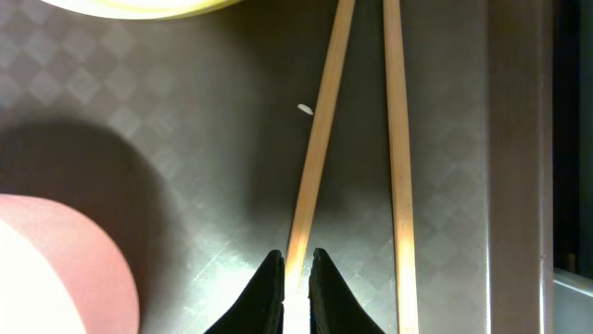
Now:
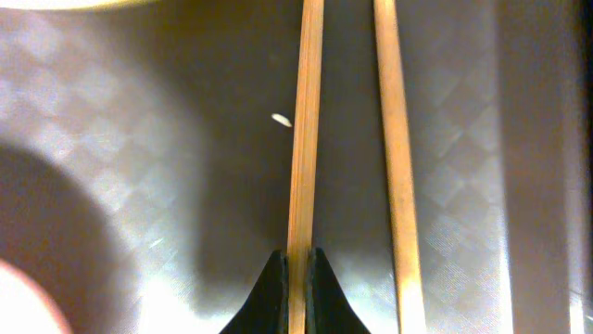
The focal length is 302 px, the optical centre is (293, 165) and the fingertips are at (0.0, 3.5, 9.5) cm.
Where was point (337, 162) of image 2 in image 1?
[349, 146]
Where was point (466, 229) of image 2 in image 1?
[456, 206]
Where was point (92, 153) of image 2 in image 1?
[154, 132]
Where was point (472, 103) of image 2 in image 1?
[465, 100]
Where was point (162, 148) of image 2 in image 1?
[208, 131]
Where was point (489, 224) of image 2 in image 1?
[476, 203]
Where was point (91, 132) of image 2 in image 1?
[155, 115]
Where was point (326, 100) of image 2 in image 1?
[344, 95]
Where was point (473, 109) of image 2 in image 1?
[465, 105]
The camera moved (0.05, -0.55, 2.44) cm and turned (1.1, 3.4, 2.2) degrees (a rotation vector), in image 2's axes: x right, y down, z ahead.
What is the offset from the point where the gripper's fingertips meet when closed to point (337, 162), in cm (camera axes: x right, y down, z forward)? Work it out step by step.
Match in image 1: (349, 146)
Lens distortion: small
Without the rotation = (349, 146) rotated by (-1.1, -3.4, -2.2) degrees = (330, 150)
Parallax in y = 150 - 162 = -12 px
Pixels from centre = 150 - 165 = -15 px
Depth = (focal length * move down - pixels from centre * move ahead) / parallax = (302 * (-0.55) - (-15) * 2.44) / (-12) = (-166.1 - (-36.6)) / (-12) = -129.5 / (-12) = 10.8 cm
Right of the camera = (x - centre x) * depth / focal length = (337 - 293) * 10.8 / 302 = 1.6 cm
Down from the camera = (y - centre y) * depth / focal length = (162 - 165) * 10.8 / 302 = -0.1 cm
From the fingertips = (right, down, depth) - fingertips = (1.6, -0.1, 10.8) - (0.0, 3.5, 9.5) = (1.6, -3.6, 1.3) cm
If I closed now, would that point be between the fingertips? no
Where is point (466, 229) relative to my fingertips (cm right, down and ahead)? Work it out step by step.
Match in image 1: (456, 206)
Lens distortion: small
Without the rotation = (456, 206) rotated by (-1.1, -3.4, -2.2) degrees = (435, 205)
Parallax in x = 435 - 466 = -31 px
Pixels from centre = 435 - 293 = 142 px
Depth = (focal length * move right - pixels from centre * move ahead) / parallax = (302 * 0.05 - 142 * 2.44) / (-31) = (15.1 - 346.48) / (-31) = -331.38 / (-31) = 10.7 cm
Right of the camera = (x - centre x) * depth / focal length = (466 - 293) * 10.7 / 302 = 6.1 cm
Down from the camera = (y - centre y) * depth / focal length = (229 - 165) * 10.7 / 302 = 2.3 cm
From the fingertips = (right, down, depth) - fingertips = (6.1, 2.3, 10.7) - (0.0, 3.5, 9.5) = (6.1, -1.2, 1.2) cm
If I closed now, would that point be between the fingertips? no
